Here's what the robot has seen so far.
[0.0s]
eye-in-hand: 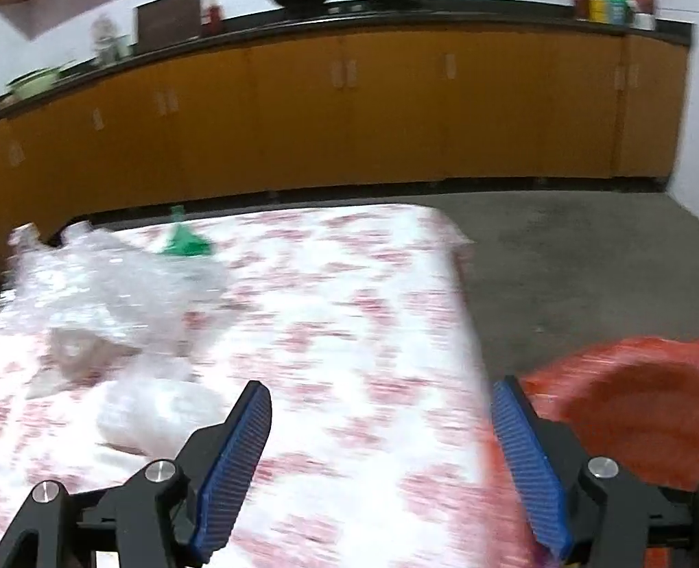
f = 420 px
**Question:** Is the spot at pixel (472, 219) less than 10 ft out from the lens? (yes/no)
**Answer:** Yes.

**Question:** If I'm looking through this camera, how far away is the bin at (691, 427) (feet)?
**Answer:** 0.8

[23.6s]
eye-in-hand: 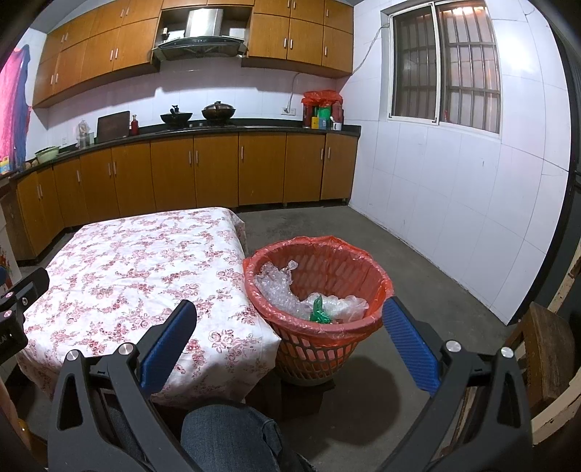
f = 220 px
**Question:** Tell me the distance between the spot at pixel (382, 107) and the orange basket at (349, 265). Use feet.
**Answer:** 6.0

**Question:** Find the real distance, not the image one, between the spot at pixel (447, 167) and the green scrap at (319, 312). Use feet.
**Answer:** 4.6

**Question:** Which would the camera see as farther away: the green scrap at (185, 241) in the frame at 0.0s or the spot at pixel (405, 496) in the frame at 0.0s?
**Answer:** green scrap at (185, 241) in the frame at 0.0s

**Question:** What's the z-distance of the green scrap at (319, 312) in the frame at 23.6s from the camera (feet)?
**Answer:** 1.4

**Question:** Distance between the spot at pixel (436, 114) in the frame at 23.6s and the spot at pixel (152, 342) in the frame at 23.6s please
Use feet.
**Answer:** 6.1

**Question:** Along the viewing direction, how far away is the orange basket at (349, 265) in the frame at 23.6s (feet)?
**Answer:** 1.7

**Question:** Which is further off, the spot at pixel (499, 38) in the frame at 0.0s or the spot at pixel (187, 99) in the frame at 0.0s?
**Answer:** spot at pixel (187, 99) in the frame at 0.0s

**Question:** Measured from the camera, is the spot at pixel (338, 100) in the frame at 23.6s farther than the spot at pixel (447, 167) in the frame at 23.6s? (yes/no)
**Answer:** Yes.

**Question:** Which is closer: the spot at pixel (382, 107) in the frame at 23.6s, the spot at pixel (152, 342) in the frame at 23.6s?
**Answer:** spot at pixel (152, 342) in the frame at 23.6s

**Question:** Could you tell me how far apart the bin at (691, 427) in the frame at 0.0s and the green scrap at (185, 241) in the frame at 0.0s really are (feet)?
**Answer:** 1.6

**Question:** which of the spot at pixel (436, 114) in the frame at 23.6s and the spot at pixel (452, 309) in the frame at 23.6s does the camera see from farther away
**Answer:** spot at pixel (436, 114) in the frame at 23.6s

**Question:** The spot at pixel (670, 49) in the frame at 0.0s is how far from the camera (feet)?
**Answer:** 4.0

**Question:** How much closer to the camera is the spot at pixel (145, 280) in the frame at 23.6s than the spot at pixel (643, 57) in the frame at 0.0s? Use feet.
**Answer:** 3.0

